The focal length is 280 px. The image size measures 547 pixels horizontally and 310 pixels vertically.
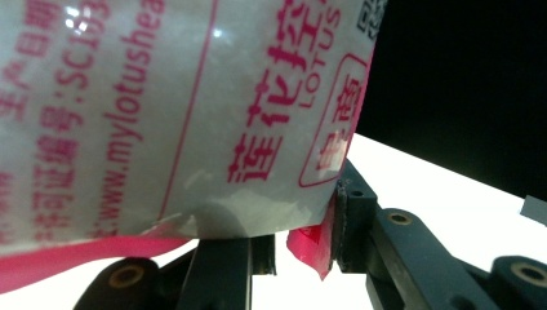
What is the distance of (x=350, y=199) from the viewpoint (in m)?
0.07

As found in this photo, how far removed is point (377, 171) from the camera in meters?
0.32

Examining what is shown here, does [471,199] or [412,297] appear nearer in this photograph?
[412,297]

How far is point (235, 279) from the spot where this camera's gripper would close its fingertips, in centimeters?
6.4

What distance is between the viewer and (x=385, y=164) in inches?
13.35

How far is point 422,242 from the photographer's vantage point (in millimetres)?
63

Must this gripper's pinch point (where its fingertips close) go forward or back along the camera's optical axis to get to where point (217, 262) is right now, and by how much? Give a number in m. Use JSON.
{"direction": "back", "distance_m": 0.056}

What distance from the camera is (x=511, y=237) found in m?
0.25

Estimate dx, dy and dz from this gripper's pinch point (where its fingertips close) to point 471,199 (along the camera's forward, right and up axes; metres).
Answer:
(0.181, 0.200, -0.039)

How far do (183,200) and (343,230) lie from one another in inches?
1.72

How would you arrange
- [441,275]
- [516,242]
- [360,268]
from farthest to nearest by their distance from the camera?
[516,242] > [360,268] > [441,275]

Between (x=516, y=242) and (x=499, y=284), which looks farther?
(x=516, y=242)

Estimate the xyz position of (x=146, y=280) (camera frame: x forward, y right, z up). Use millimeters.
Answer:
(55, -25, -25)

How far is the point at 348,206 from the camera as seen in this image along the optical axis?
0.242ft

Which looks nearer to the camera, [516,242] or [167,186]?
[167,186]

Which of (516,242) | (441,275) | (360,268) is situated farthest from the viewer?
(516,242)

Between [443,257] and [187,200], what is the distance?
0.177 ft

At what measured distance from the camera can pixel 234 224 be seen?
64mm

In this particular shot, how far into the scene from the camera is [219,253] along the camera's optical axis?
6.0cm

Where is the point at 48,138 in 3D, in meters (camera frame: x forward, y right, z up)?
(0.044, -0.036, 0.003)

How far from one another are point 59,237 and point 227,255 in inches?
1.27

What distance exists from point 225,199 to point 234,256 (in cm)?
1.2

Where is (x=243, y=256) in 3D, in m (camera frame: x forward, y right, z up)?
(0.060, -0.007, -0.022)

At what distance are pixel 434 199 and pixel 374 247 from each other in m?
0.25

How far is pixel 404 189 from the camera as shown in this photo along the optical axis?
0.961ft

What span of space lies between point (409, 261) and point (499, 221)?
0.28 meters

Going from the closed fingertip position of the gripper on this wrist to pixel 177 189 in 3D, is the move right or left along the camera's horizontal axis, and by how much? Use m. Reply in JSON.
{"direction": "left", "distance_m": 0.028}
